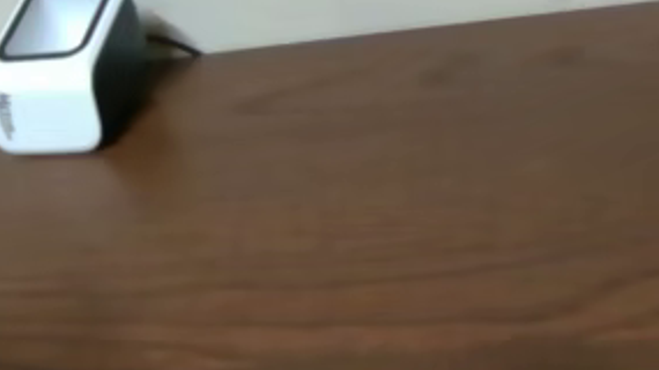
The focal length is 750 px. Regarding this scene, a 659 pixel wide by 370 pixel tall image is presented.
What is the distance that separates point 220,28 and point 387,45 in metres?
0.138

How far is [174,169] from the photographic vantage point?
475 millimetres

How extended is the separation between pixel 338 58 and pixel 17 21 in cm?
23.0

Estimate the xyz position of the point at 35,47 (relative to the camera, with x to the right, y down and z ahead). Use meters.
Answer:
(-0.196, -0.092, 0.504)

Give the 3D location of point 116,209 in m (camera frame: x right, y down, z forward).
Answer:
(-0.125, 0.014, 0.448)

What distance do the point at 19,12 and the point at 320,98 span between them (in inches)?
8.74

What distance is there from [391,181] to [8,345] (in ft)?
0.699

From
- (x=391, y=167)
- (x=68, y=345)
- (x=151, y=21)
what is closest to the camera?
(x=68, y=345)

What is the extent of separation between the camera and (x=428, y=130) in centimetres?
46.5

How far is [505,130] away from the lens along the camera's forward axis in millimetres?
450

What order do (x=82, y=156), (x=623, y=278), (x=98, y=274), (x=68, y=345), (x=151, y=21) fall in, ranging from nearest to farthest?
(x=623, y=278) < (x=68, y=345) < (x=98, y=274) < (x=82, y=156) < (x=151, y=21)

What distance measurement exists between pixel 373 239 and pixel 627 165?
14.5 cm

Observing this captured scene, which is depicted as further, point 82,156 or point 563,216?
point 82,156

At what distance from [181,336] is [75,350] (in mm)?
51

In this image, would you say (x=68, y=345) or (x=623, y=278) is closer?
(x=623, y=278)

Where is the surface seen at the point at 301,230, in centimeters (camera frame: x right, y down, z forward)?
(-1.4, 2.4, 40.2)

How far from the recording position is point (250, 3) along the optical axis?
593 millimetres

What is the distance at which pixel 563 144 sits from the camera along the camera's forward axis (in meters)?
0.426

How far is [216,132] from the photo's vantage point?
0.507 m

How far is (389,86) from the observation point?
0.521 m

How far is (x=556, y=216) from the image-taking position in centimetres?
37.5

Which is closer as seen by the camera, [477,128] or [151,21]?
[477,128]

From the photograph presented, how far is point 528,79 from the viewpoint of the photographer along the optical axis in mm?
498
